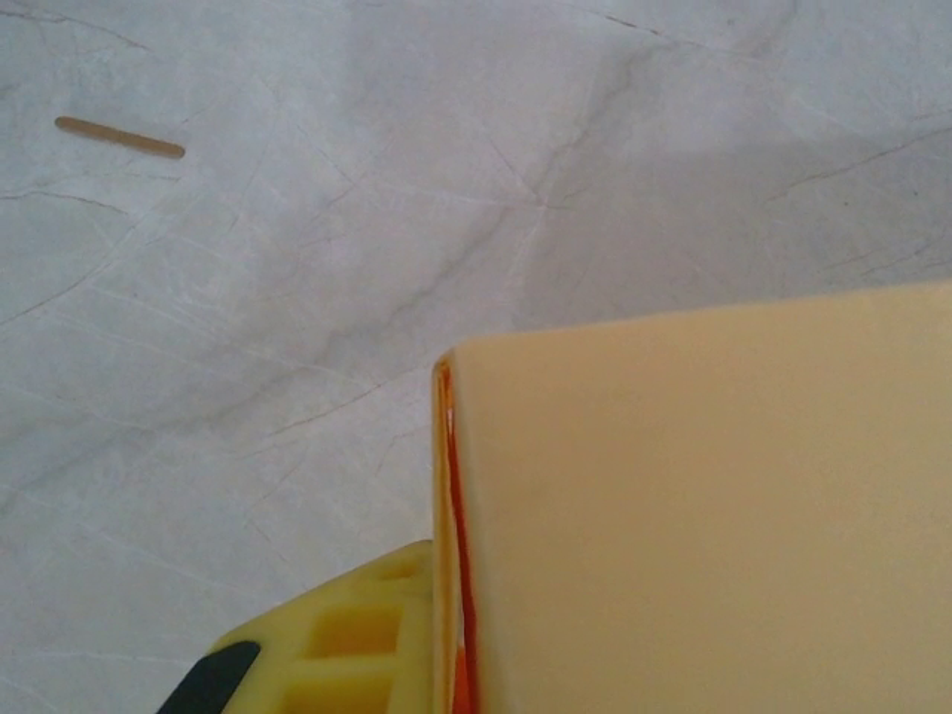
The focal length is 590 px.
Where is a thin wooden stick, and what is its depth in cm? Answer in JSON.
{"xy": [119, 136], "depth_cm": 17.1}
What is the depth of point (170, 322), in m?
0.158
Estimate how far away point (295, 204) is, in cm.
16.7
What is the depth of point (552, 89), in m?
0.176
